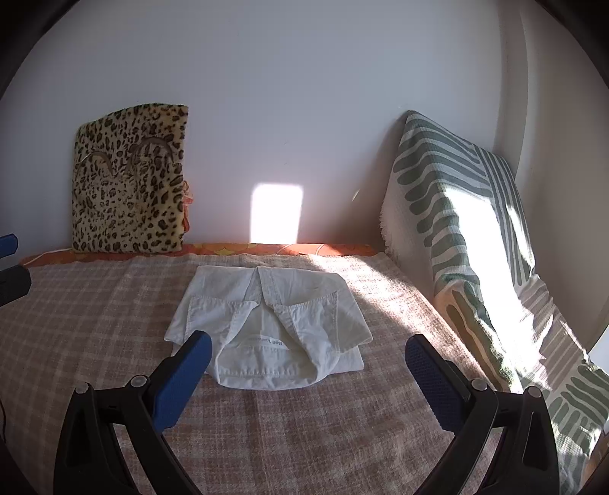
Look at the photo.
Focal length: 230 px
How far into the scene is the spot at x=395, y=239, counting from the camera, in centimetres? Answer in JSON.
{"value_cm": 64.0}

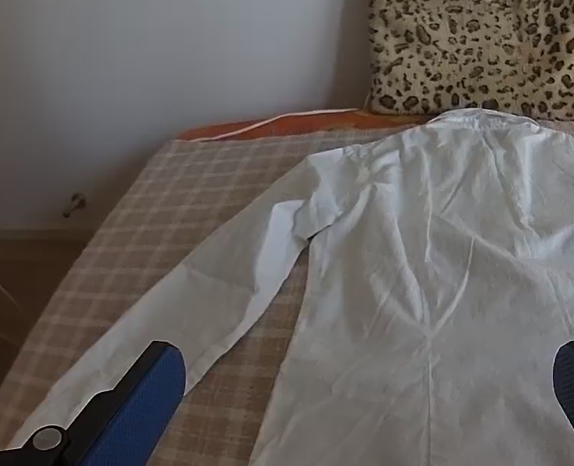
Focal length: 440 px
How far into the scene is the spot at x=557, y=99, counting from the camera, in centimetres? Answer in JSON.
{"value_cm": 59.8}

